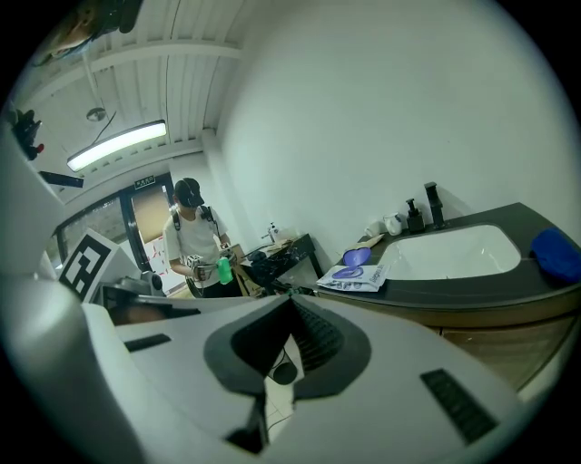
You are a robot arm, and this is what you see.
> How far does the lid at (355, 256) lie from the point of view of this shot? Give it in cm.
I'd estimate 45.4 centimeters.
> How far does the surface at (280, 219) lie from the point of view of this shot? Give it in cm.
I'd estimate 130.4 centimeters.
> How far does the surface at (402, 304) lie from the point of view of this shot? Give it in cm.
I'd estimate 20.8 centimeters.
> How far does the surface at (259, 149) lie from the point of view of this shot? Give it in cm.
I'd estimate 116.9 centimeters.
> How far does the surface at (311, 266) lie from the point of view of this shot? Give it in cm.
I'd estimate 112.0 centimeters.
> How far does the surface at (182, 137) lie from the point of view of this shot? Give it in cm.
I'd estimate 172.2 centimeters.
